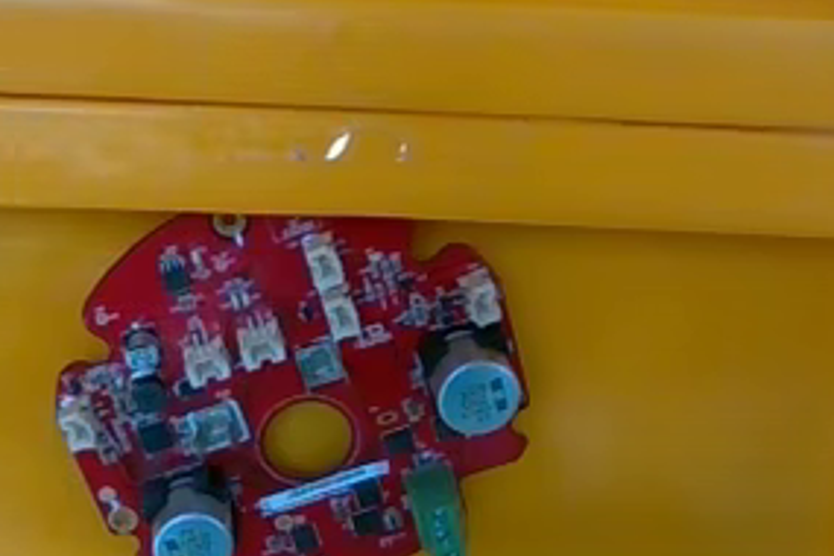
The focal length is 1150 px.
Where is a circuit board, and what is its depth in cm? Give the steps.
Pixel: (197, 340)
Endpoints: (59, 397), (515, 410)
Apparent span = sqrt((515 - 59)^2 + (410 - 397)^2) = 456 px
True span: about 8.8 cm
Distance from the camera = focal length * true span / apparent span = 1150 * 8.8 / 456 = 22.2 cm
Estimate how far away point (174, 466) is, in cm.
23.4
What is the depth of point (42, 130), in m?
0.158
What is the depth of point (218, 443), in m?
0.233
